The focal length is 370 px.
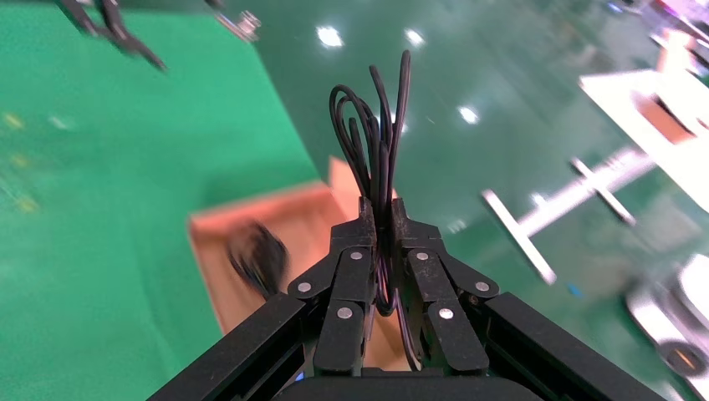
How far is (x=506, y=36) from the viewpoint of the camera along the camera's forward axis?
1.467m

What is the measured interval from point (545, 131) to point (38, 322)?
3.985ft

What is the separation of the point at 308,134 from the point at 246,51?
0.197m

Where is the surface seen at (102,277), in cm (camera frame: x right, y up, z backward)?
(-26.5, -7.6, -37.6)

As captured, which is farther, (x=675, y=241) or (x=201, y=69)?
(x=675, y=241)

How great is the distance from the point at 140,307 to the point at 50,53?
1.303 feet

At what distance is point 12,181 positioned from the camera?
1.289 feet

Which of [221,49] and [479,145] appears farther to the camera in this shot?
[479,145]

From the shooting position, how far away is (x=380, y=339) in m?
0.453

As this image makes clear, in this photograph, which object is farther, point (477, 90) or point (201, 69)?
point (477, 90)

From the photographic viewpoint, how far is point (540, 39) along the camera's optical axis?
1.629 m

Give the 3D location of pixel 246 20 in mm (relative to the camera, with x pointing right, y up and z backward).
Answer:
(-226, 375, -739)

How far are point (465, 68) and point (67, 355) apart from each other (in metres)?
1.142

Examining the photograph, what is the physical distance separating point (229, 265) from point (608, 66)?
193.1 centimetres

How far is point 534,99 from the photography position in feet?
3.996

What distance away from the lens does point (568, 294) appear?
2.337ft

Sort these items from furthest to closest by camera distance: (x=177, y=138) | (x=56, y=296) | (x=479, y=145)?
(x=479, y=145), (x=177, y=138), (x=56, y=296)

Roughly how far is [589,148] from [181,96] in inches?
47.30

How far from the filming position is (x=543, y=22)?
1.685m

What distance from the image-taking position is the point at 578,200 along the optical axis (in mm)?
950

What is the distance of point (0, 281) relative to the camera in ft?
1.121

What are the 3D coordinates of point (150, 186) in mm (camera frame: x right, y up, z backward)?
(-257, 22, -452)

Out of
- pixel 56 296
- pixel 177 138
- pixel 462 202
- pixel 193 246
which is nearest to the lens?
pixel 56 296
